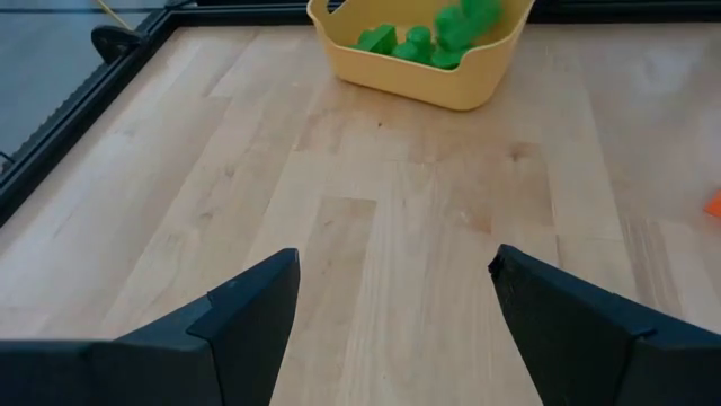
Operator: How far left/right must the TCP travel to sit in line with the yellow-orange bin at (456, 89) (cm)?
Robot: right: 7.5 cm
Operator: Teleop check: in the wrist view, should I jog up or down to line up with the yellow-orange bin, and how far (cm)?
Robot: up: 4.2 cm
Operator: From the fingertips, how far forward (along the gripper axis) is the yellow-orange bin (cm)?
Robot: 25.7 cm
